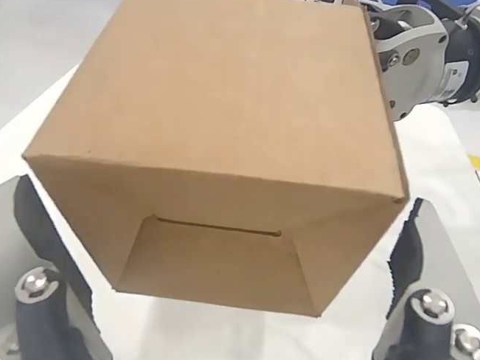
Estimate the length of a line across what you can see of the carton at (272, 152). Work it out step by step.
Real size: about 8.2 cm
Edges: (43, 123), (404, 169)
Size in pixels = sqrt((404 - 43)^2 + (169 - 123)^2) = 364 px
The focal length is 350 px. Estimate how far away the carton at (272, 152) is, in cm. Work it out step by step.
Distance = focal length * real size / size in pixels = 350 * 8.2 / 364 = 7.9 cm
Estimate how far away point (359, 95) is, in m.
0.09
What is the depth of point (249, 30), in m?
0.11
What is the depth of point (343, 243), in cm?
9.1
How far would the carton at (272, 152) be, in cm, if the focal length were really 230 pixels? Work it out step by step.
Distance = focal length * real size / size in pixels = 230 * 8.2 / 364 = 5.2 cm
